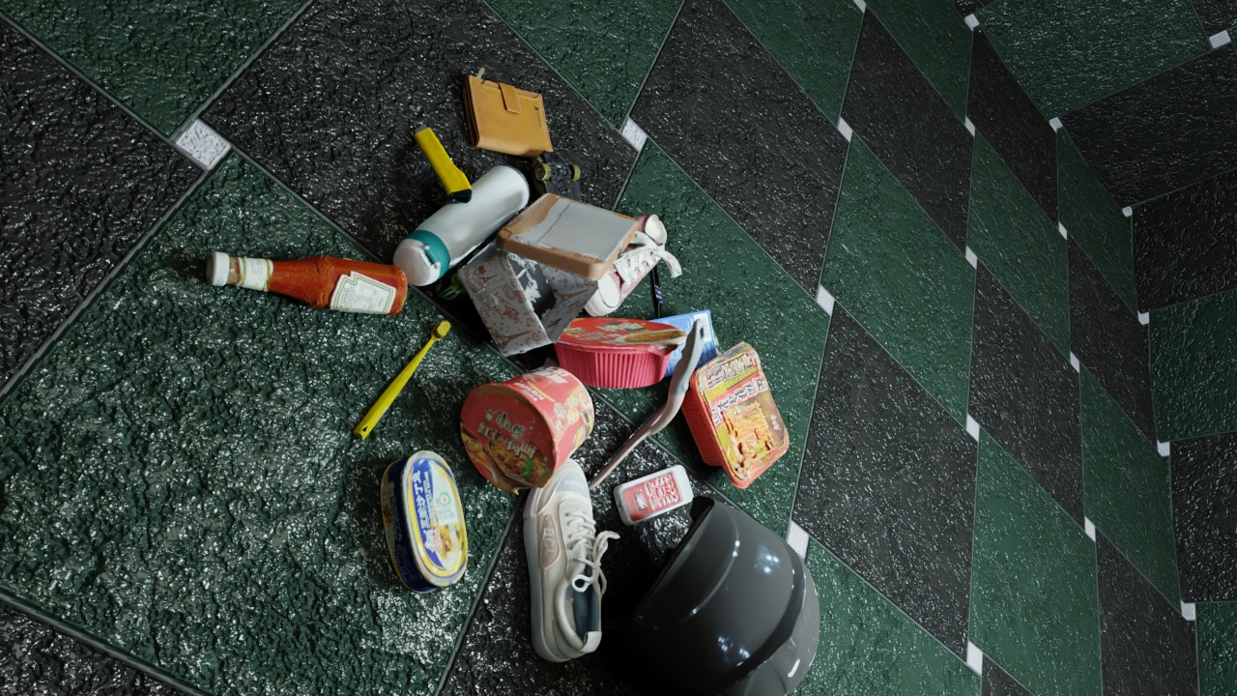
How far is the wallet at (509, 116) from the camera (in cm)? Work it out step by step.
Edges: (467, 116), (546, 116)
Actual size across the line of sight ≈ 11.2 cm
Size in the image = 546 − 467 = 79 px
Focal length ≈ 890 px
Distance = focal length × actual size / size in the image = 890 × 11.2 / 79 = 126.2 cm
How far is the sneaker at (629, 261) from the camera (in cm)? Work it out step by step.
Edges: (584, 308), (677, 259)
Actual size across the line of sight ≈ 15.2 cm
Size in the image = √((677 − 584)² + (308 − 259)²) = 105 px
Distance = focal length × actual size / size in the image = 890 × 15.2 / 105 = 128.8 cm
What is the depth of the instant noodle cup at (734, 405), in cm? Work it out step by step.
Edges: (710, 360), (759, 475)
Actual size across the line of sight ≈ 18.7 cm
Size in the image = √((759 − 710)² + (475 − 360)²) = 125 px
Distance = focal length × actual size / size in the image = 890 × 18.7 / 125 = 133.1 cm
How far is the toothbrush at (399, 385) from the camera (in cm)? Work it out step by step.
Edges: (447, 320), (357, 437)
Actual size across the line of sight ≈ 17.0 cm
Size in the image = √((447 − 357)² + (437 − 320)²) = 148 px
Distance = focal length × actual size / size in the image = 890 × 17.0 / 148 = 102.2 cm
